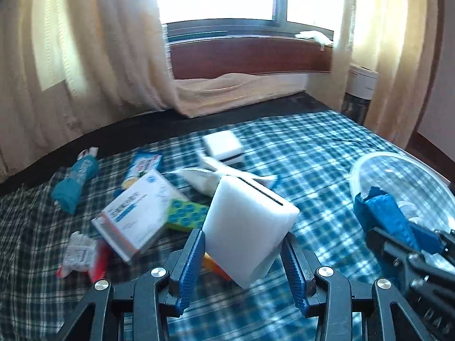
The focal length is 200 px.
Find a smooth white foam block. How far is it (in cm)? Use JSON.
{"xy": [248, 220], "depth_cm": 10.2}
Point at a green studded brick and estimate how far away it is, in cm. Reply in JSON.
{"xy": [186, 215], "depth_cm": 20.2}
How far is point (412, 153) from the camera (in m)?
1.67
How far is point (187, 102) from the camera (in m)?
0.40
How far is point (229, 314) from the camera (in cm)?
15.3
